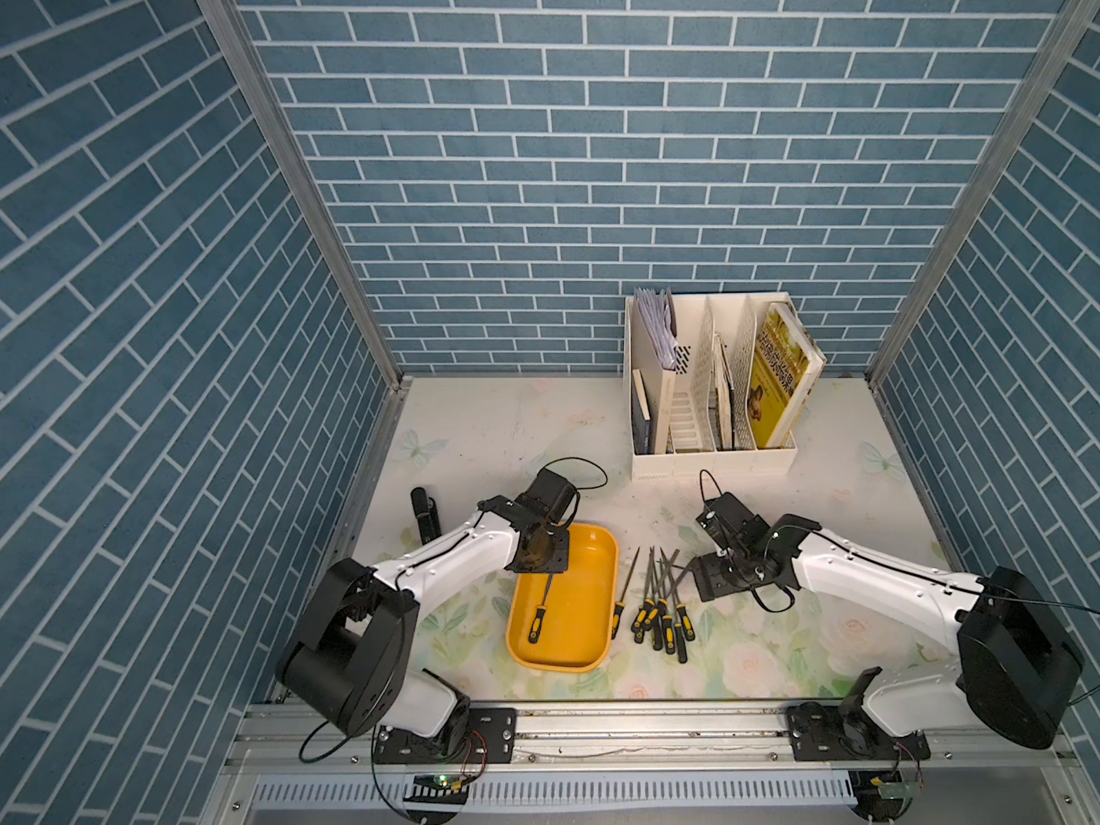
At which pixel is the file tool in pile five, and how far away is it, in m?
(679, 639), 0.837 m
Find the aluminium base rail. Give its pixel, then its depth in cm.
(679, 754), 74.2 cm
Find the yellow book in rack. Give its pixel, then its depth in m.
(788, 365), 0.941 m
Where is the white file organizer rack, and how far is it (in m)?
(716, 390), 0.934 m
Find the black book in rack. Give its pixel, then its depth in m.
(643, 430), 0.933 m
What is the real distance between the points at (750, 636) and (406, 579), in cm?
59.9
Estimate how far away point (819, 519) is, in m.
0.992
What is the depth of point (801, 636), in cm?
85.0
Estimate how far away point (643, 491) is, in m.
1.030
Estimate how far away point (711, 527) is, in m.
0.700
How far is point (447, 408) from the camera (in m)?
1.171
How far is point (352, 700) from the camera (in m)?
0.423
